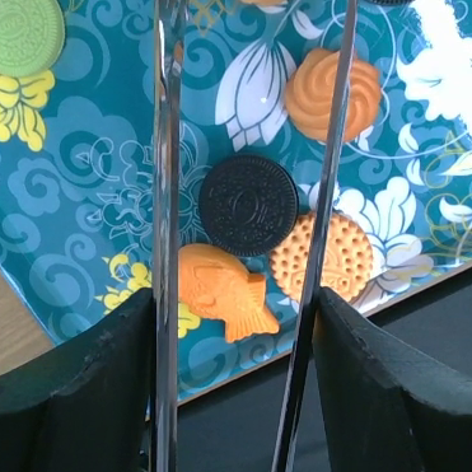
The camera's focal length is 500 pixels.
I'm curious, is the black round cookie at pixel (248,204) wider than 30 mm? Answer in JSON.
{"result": true}
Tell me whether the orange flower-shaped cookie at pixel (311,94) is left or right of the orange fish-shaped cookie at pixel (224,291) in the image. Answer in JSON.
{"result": "right"}
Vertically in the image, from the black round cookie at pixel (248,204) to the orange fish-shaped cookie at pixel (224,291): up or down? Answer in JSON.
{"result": "down"}
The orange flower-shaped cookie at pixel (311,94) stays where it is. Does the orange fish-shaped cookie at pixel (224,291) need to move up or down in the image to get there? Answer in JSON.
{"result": "up"}
